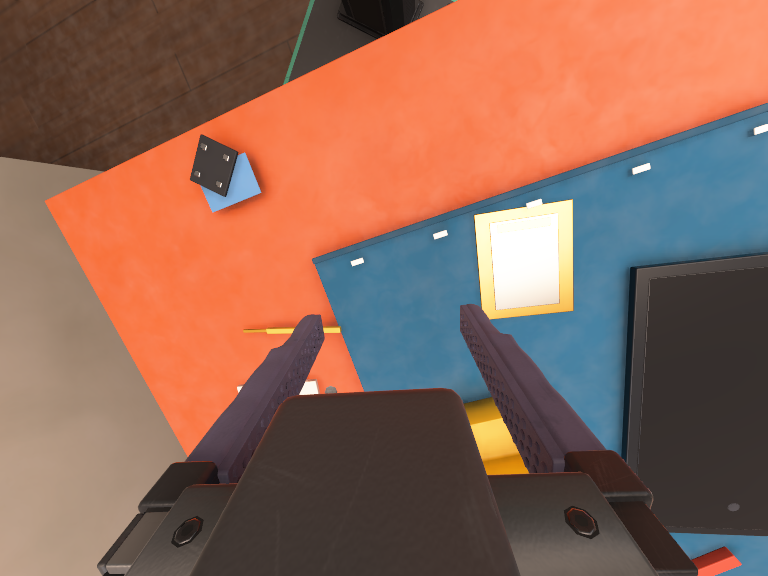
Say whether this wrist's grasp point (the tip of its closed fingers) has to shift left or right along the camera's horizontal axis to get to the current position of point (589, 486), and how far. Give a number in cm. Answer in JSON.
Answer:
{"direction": "right", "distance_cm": 3.4}

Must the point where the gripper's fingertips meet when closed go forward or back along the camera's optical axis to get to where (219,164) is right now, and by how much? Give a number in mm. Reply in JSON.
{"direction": "forward", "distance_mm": 251}

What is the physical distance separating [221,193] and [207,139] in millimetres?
76

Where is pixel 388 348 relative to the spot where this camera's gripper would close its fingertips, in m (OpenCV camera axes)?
(0.004, 0.080, 0.302)

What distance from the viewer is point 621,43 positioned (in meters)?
0.350

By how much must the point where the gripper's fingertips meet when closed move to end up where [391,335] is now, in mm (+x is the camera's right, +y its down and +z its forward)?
(8, 57, 296)

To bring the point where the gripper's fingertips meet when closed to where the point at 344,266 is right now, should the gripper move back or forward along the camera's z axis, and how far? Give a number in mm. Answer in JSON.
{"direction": "forward", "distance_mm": 277}

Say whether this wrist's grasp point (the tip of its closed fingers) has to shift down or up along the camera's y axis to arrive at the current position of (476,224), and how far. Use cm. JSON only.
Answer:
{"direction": "up", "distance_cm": 11.1}

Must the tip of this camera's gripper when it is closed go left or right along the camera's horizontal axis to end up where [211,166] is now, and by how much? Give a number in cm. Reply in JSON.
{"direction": "left", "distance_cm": 26.1}

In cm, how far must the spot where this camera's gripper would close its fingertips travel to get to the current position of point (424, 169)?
31.7

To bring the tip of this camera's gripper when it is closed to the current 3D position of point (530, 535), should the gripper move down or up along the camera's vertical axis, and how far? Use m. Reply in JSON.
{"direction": "down", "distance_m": 0.019}

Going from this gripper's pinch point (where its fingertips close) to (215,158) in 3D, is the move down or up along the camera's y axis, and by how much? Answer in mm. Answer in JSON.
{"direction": "up", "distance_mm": 211}

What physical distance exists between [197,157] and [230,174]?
0.055 meters

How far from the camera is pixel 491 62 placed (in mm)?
371

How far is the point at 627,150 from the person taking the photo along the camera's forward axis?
0.359m

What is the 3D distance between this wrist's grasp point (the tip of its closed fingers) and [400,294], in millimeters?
278

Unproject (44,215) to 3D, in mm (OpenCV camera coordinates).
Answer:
(-1127, -241, 939)

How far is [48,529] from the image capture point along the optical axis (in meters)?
0.755

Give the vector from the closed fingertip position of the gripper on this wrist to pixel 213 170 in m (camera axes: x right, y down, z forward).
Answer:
(-0.258, -0.196, 0.255)

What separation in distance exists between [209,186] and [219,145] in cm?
6.2
